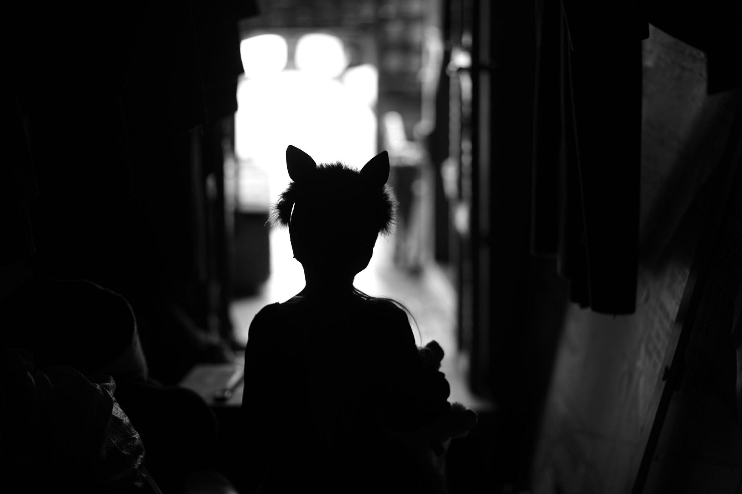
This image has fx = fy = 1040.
**What's the depth to the cat ear hat at (336, 190), in feet? A rough figure will do.**
I'd estimate 6 feet.

